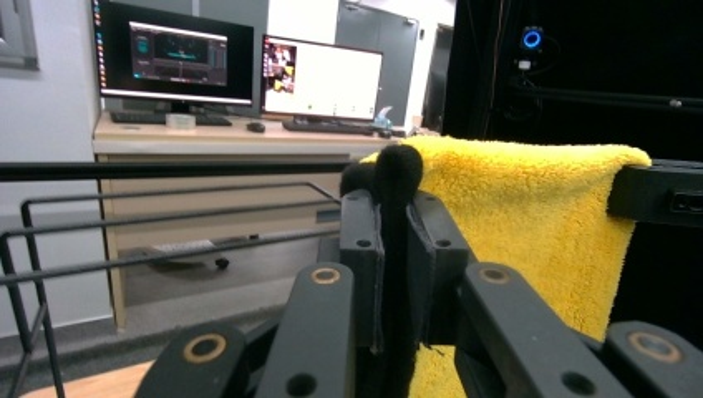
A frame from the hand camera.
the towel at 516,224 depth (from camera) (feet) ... 0.5
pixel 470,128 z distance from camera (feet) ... 5.0
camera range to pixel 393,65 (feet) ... 17.7
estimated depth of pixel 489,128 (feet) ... 4.9
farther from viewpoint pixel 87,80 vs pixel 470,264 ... pixel 87,80
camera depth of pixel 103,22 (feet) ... 4.4
